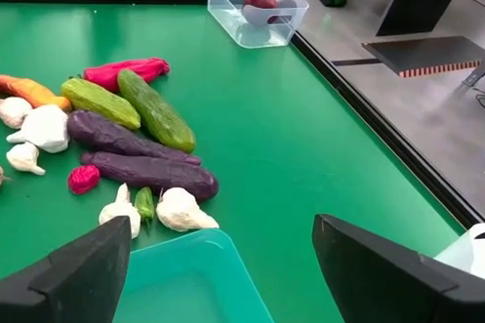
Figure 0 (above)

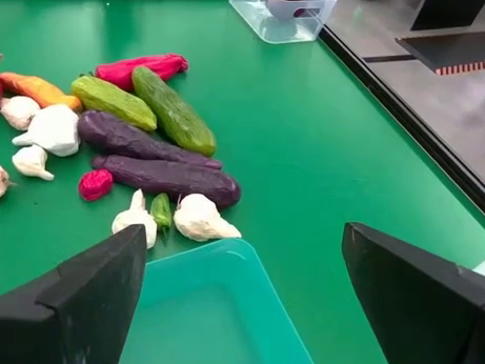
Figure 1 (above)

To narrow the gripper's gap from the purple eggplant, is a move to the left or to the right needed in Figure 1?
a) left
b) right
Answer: a)
